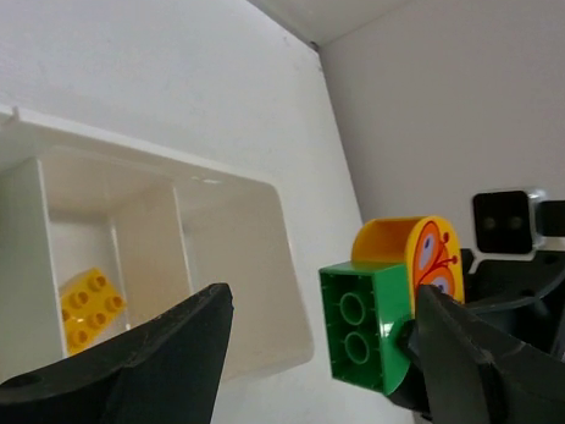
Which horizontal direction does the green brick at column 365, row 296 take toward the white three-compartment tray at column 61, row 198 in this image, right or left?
Left.
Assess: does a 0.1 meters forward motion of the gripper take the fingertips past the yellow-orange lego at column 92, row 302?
Yes.
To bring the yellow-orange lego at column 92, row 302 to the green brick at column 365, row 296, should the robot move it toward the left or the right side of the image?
Right.
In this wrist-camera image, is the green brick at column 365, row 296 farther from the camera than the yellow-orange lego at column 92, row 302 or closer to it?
Closer.
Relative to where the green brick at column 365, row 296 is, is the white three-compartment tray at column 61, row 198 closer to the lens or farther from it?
Farther.
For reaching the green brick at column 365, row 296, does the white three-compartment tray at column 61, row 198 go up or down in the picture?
Down.
